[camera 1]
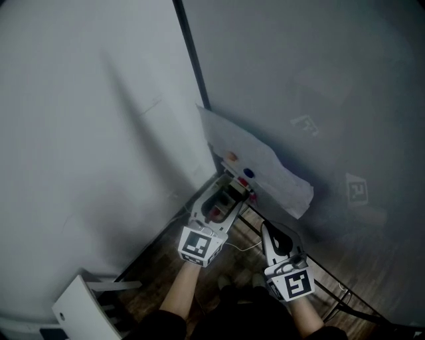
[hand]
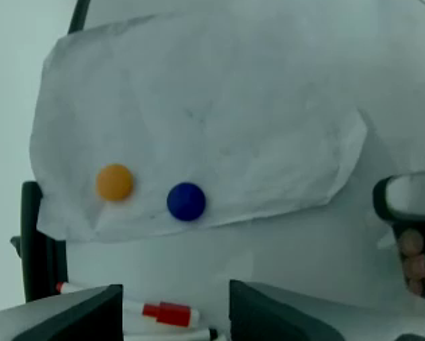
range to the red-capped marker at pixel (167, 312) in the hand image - 13 cm
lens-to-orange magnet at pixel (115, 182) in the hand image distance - 14 cm
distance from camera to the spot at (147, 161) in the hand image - 16 cm
